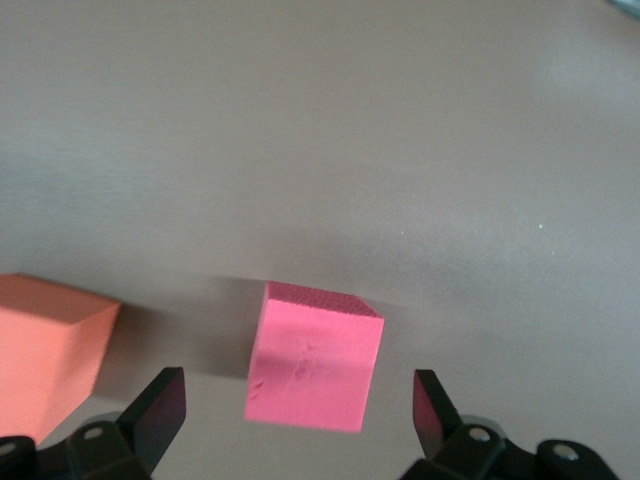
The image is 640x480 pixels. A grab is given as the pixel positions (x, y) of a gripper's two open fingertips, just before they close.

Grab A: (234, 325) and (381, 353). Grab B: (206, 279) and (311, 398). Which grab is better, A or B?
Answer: A

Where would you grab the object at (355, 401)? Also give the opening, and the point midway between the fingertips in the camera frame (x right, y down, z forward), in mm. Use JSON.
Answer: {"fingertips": [[229, 343], [384, 343]], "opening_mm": 89, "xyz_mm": [-8, 56, 220]}

